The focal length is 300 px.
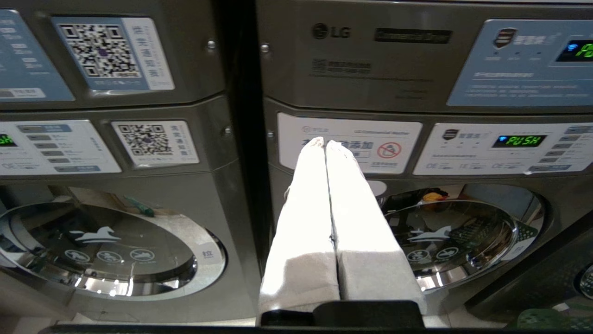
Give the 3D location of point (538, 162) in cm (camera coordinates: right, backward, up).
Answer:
(37.1, -46.7, 1.3)

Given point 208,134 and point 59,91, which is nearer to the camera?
point 59,91

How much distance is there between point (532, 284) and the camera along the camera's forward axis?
0.903m

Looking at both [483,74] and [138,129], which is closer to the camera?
[483,74]

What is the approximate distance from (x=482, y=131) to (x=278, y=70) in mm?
285

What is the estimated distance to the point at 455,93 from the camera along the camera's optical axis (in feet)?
1.200

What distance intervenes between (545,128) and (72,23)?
0.577 meters

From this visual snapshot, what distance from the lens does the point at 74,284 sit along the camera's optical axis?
81.3 centimetres

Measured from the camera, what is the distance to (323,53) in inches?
13.06

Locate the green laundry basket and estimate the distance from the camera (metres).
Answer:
[546,320], 0.930 metres

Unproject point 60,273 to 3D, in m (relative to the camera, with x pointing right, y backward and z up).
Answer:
(-0.609, -0.785, -0.263)

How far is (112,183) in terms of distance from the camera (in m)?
0.492

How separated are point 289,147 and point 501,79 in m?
0.276

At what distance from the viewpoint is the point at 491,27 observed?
0.303 metres

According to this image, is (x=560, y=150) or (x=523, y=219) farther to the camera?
(x=523, y=219)

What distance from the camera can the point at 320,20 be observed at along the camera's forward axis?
30.3 centimetres

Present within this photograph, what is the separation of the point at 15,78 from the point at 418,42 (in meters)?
0.440

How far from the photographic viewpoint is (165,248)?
0.704 m
